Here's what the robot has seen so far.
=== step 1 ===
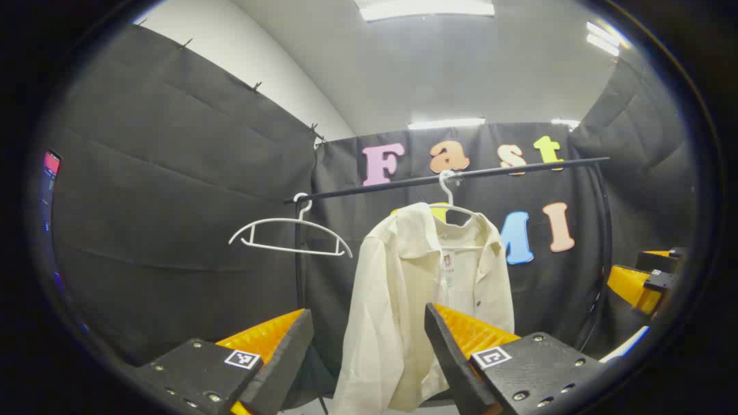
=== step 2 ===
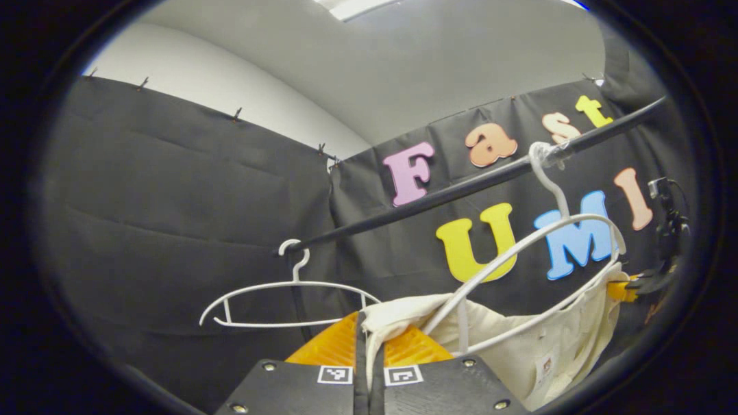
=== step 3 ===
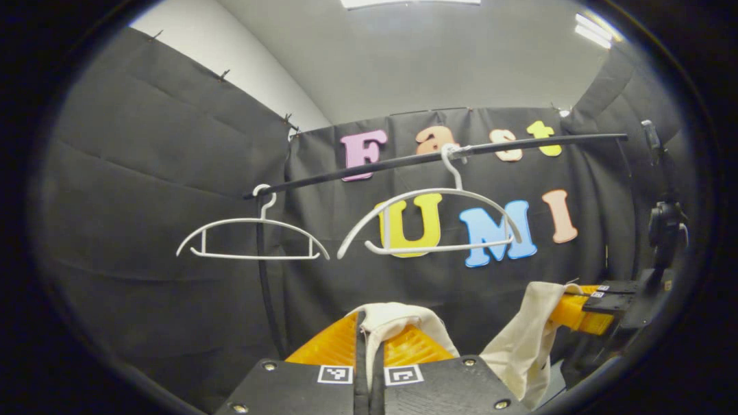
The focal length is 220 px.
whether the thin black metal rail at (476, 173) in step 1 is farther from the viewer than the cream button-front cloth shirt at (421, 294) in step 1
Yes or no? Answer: yes
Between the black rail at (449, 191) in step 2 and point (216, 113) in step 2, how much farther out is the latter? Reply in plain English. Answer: Relative to the camera, point (216, 113) in step 2 is deeper than the black rail at (449, 191) in step 2 by 25.3 in.
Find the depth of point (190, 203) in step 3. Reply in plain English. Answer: The depth of point (190, 203) in step 3 is 27.0 in.
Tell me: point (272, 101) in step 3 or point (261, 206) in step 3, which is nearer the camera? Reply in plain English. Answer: Between point (272, 101) in step 3 and point (261, 206) in step 3, the one closer to the camera is point (261, 206) in step 3.
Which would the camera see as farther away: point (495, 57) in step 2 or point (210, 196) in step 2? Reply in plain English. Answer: Ranking point (495, 57) in step 2 and point (210, 196) in step 2 by depth, the farther comes out as point (495, 57) in step 2.
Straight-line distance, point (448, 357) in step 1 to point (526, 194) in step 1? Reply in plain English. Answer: The segment joining point (448, 357) in step 1 and point (526, 194) in step 1 has a length of 49.0 in.
